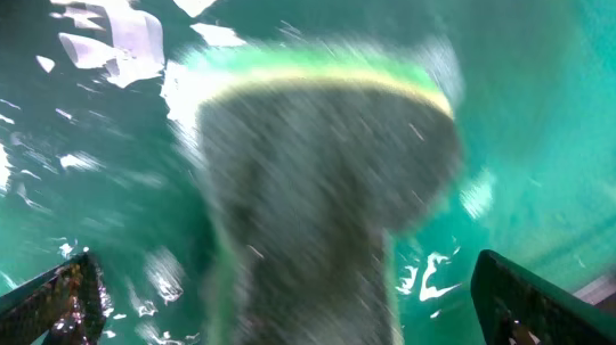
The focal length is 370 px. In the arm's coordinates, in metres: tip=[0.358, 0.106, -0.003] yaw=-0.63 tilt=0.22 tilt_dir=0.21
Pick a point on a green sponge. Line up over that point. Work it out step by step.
Green sponge: at (323, 139)
Spot straight below the gripper: (282, 256)
Error right in the picture ≈ 0.010 m
Error up in the picture ≈ 0.033 m
Picture right, in the arm's axes = (cos(yaw), sin(yaw)) = (cos(-0.63), sin(-0.63)) = (0.808, -0.589)
Picture up, in the arm's axes = (-sin(yaw), cos(yaw)) = (0.589, 0.808)
Move = error right × picture right + error up × picture up = 0.010 × (0.808, -0.589) + 0.033 × (0.589, 0.808) = (0.028, 0.021) m
Target = tip + move = (0.358, 0.106) + (0.028, 0.021) = (0.386, 0.127) m
Distance to move = √(0.028² + 0.021²) = 0.035 m
Already lined up (within 0.02 m)? 0.035 ≥ 0.02, so no
